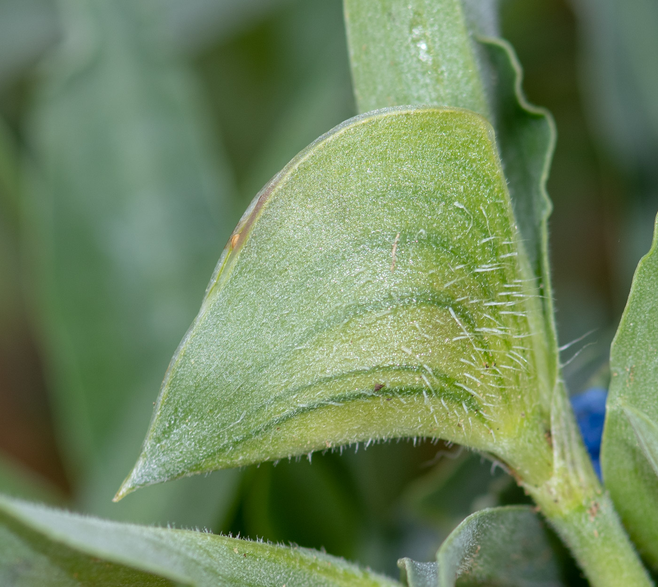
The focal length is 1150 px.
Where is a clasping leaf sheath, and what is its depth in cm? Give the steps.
Pixel: (364, 310)
Edge pixels: (120, 491), (508, 208)
Size in pixels = √((508 − 120)² + (491 − 208)²) = 480 px
True size ≈ 2.0 cm
Distance from the camera = focal length × true size ÷ size in pixels = 1150 × 2.0 ÷ 480 = 4.8 cm
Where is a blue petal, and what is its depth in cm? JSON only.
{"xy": [591, 420], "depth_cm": 5.9}
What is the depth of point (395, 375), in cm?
4.8
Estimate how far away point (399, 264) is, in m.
0.047
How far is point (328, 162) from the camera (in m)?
0.046
